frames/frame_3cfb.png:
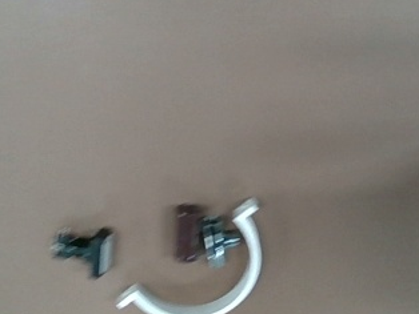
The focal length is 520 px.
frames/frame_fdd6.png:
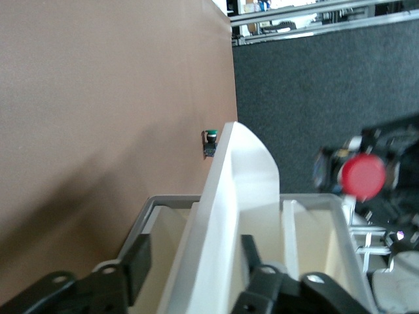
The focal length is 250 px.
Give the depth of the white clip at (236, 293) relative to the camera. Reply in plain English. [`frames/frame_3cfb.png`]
The depth is 24.1 inches.
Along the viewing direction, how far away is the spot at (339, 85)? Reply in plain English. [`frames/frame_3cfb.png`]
Close to 22.0 inches.
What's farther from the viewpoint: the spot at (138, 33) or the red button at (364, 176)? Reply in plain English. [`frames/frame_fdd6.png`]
The spot at (138, 33) lies farther out.
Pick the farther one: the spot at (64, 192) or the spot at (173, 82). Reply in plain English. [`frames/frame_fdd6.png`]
I think the spot at (173, 82).
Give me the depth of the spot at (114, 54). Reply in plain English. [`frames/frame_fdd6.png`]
Depth: 13.6 inches.
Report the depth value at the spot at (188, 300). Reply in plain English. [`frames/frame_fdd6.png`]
Approximately 4.8 inches.
